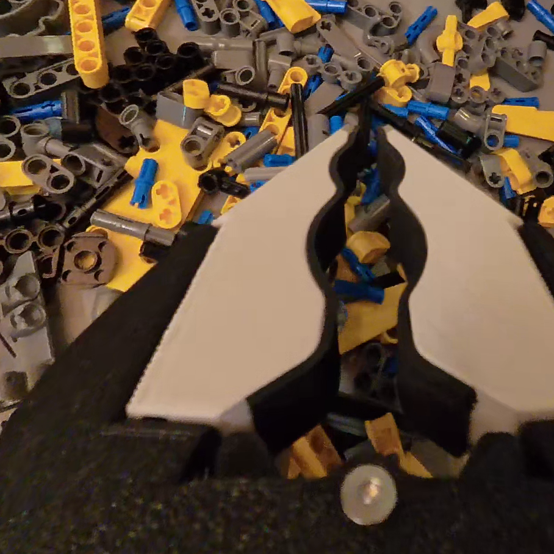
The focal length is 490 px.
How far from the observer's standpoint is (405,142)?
4.52 inches

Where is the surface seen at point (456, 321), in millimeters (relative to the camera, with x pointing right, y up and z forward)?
(28, -7, 75)

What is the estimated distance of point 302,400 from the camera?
0.247 ft

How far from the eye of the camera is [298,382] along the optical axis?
73 millimetres

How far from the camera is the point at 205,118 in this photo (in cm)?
16.3

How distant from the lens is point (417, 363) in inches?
2.83

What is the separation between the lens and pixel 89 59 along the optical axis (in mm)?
158

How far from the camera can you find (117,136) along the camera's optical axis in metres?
0.162

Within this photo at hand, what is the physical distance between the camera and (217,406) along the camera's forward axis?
0.234ft

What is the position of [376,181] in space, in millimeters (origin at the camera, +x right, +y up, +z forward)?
(35, 33, 162)

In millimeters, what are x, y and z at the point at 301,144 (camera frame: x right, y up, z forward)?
(9, 45, 162)

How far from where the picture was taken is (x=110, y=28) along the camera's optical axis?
0.175 metres
